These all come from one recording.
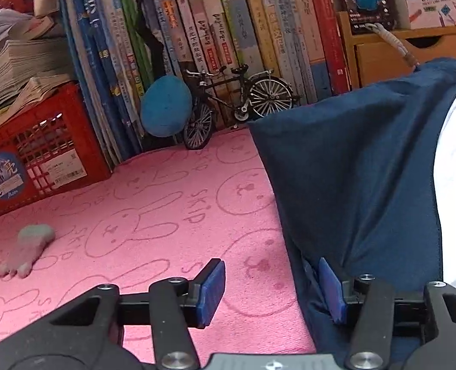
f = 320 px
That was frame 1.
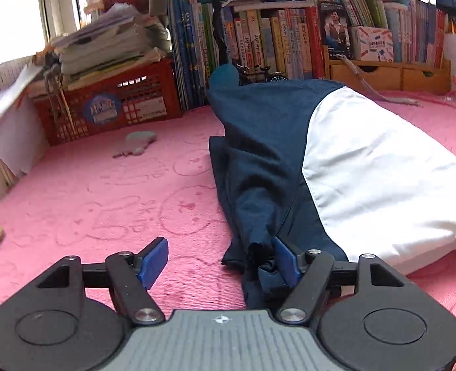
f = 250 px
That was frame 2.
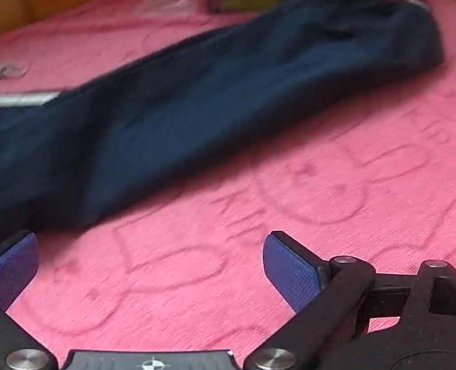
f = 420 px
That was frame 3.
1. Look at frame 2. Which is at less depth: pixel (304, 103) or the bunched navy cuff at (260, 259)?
The bunched navy cuff at (260, 259) is closer to the camera.
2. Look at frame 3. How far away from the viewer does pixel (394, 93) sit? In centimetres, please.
Roughly 26.8 centimetres.
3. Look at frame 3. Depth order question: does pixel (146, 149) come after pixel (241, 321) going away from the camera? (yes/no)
Yes
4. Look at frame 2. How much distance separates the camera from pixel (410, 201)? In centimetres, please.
Maybe 15.5 centimetres.
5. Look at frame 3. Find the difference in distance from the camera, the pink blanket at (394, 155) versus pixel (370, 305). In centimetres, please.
The gap is 13.4 centimetres.
